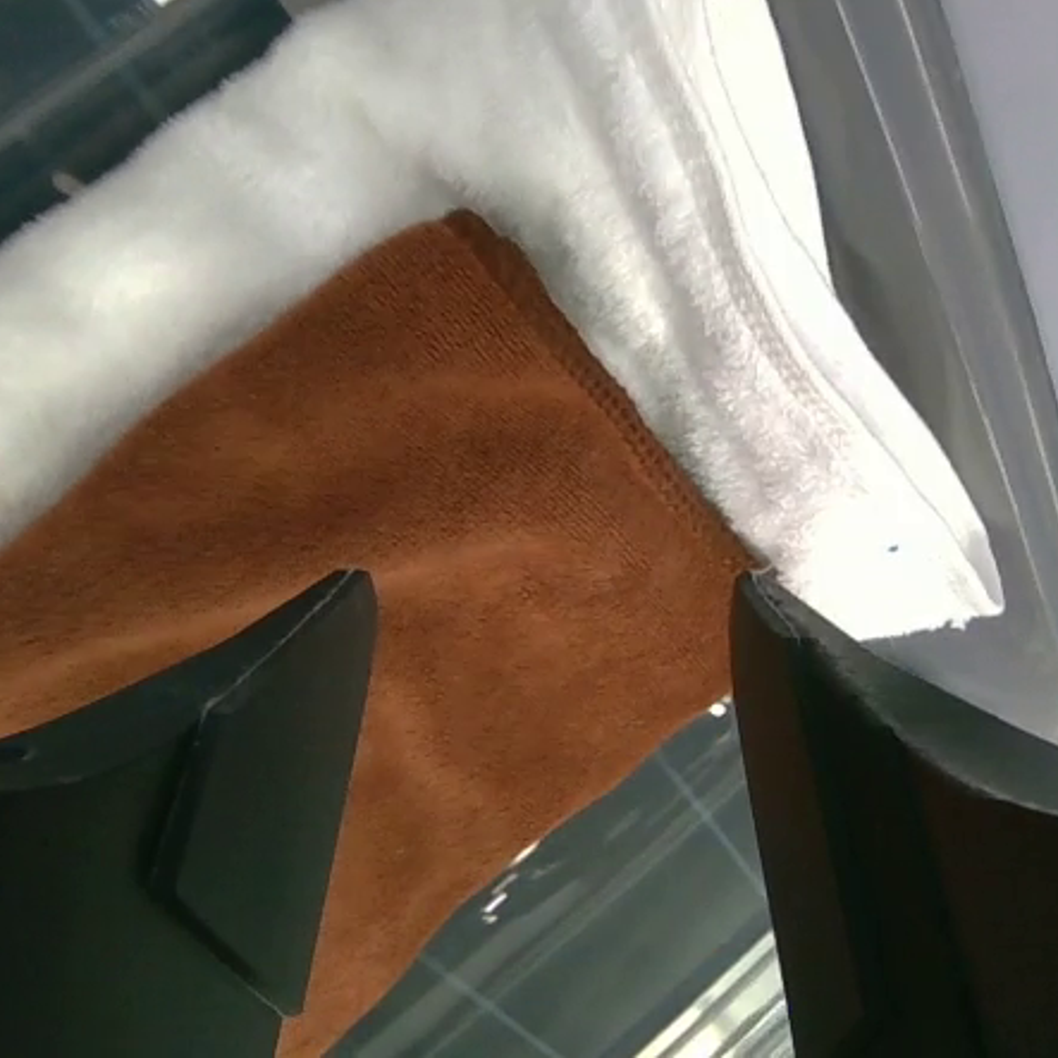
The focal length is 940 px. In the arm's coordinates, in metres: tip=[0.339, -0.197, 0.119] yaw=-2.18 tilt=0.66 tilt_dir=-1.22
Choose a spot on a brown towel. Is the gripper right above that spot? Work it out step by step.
Brown towel: at (423, 431)
Where the gripper would land: (430, 475)
Offset right in the picture ≈ -0.001 m
Offset up in the picture ≈ 0.010 m
Picture right, in the arm's axes = (cos(yaw), sin(yaw)) = (cos(-2.18), sin(-2.18)) = (-0.572, -0.820)
Picture up, in the arm's axes = (-sin(yaw), cos(yaw)) = (0.820, -0.572)
Move = offset right * picture right + offset up * picture up = -0.001 * (-0.572, -0.820) + 0.010 * (0.820, -0.572) = (0.009, -0.005) m
Target = tip + move = (0.339, -0.197) + (0.009, -0.005) = (0.348, -0.202) m
Length of the move = sqrt(0.009^2 + (-0.005)^2) = 0.010 m
Lined up (within 0.02 m)? 0.010 < 0.02, so yes
